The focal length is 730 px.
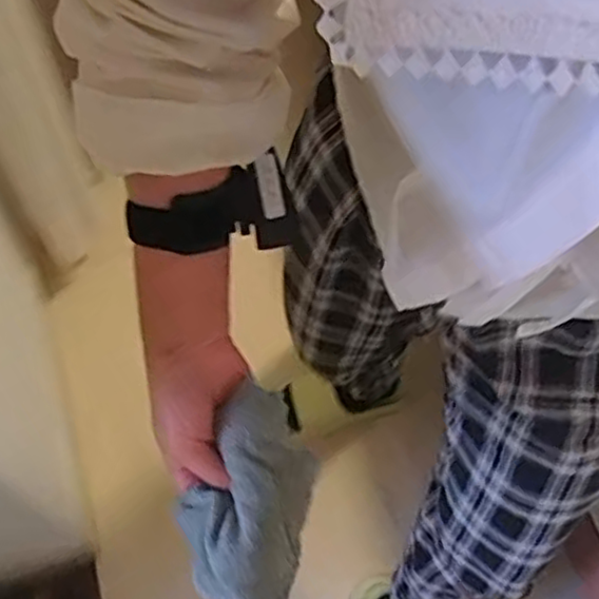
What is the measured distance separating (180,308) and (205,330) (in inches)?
0.80

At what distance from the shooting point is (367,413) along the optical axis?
1.217m

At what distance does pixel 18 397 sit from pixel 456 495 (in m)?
0.702

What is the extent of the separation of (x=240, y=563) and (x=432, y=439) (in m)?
0.854

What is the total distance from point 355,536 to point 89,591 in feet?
1.377

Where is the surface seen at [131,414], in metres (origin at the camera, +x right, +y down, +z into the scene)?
(-0.283, 0.195, 1.215)

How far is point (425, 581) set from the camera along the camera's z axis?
2.776ft

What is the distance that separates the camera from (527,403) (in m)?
0.559

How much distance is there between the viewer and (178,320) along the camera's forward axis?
427 millimetres

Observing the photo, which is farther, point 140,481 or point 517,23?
point 140,481

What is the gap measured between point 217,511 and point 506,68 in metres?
0.306

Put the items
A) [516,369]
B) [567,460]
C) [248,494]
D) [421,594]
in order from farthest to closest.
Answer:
[421,594], [567,460], [516,369], [248,494]

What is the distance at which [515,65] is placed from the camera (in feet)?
0.666

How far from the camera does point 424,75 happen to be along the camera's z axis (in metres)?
0.218

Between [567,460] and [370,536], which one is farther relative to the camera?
[370,536]

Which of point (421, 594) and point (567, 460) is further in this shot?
point (421, 594)

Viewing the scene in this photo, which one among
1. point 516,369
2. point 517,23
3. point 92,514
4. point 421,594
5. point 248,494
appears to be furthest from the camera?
point 92,514

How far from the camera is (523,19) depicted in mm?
197

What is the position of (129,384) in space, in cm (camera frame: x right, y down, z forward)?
(-28.9, 14.4, 122.3)

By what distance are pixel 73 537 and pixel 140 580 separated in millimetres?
125

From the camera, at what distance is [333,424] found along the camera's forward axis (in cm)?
120.8

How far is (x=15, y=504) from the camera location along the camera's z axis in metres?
1.064

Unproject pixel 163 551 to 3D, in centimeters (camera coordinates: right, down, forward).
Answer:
(-21.6, 40.1, 115.5)
